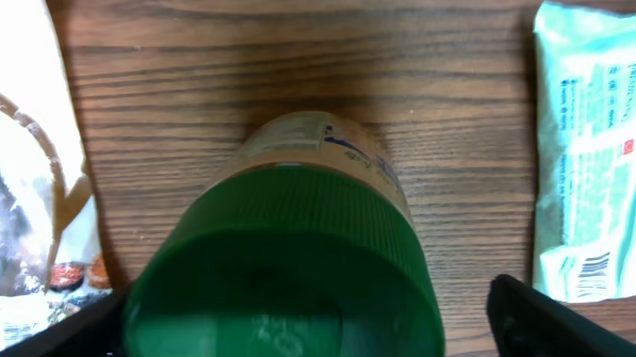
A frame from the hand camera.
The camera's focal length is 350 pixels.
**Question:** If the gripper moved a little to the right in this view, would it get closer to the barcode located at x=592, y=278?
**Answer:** Yes

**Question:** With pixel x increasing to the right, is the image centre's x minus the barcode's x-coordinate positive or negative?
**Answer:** Negative

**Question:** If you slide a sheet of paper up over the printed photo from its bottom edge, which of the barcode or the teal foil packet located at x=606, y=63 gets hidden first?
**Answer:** The barcode

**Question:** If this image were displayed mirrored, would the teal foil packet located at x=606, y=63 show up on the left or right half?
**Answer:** Left

